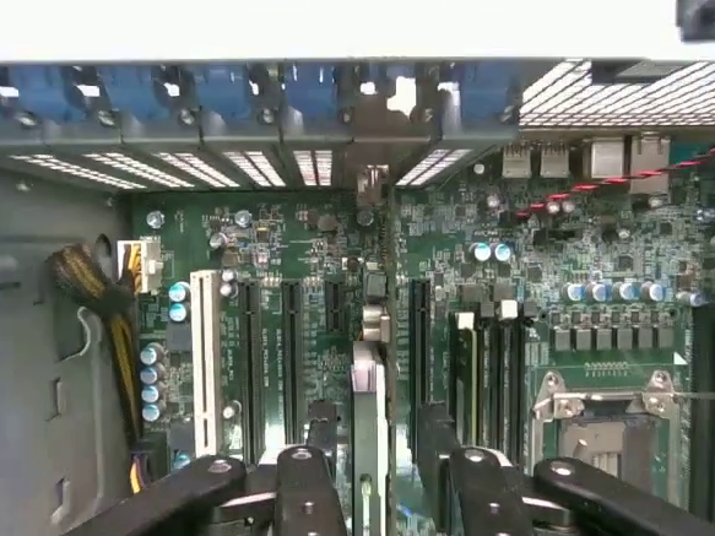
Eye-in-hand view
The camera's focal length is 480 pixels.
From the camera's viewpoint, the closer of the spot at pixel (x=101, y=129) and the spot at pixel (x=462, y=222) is the spot at pixel (x=101, y=129).
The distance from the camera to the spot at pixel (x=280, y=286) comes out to 23.3 cm.
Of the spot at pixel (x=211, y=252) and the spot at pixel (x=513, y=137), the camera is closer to the spot at pixel (x=513, y=137).
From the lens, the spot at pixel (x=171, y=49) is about 8.1 cm away.
